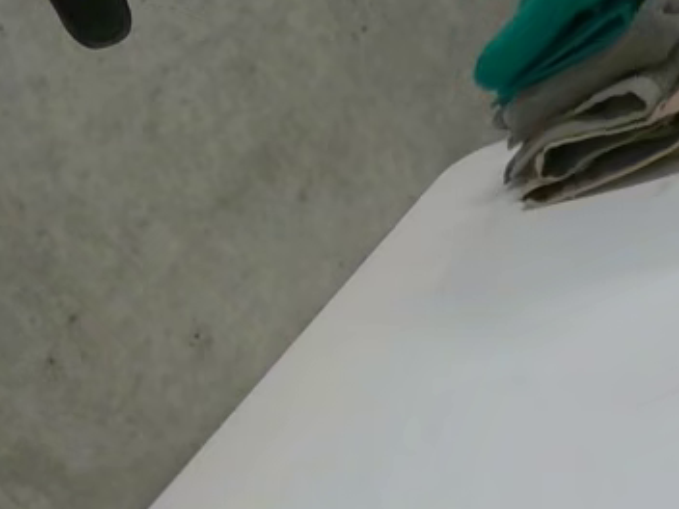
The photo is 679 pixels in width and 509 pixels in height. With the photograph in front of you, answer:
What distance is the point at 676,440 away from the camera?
0.36 meters

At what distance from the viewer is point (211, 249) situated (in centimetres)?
76.5

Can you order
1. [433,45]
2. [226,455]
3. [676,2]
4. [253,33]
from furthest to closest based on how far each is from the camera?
[433,45] > [253,33] > [226,455] > [676,2]

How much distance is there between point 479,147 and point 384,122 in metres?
0.18

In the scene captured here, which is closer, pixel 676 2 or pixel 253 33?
pixel 676 2

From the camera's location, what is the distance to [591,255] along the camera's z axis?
21.76 inches

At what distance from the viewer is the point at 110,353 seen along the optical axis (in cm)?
68.7

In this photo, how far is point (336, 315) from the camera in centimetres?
78.8

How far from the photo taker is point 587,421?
0.41 metres

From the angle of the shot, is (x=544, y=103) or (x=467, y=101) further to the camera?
(x=467, y=101)

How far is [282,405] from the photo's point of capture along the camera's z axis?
2.231 ft

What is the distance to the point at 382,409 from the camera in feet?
1.84

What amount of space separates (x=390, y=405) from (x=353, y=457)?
0.163 ft

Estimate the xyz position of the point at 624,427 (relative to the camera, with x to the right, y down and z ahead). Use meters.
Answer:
(0.148, 0.089, 0.389)

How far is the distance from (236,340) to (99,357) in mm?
137

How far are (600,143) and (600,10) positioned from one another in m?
0.11

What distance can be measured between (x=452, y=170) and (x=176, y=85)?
37.0 centimetres

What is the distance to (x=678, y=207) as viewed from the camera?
0.53 m

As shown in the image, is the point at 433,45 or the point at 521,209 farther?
the point at 433,45

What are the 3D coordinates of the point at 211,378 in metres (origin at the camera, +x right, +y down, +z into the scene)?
(-0.121, 0.118, 0.742)

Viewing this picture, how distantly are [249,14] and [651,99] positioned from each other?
0.47 metres

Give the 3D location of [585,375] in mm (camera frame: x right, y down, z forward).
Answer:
(145, 71, 442)

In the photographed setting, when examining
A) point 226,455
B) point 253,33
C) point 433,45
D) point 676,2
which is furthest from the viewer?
point 433,45
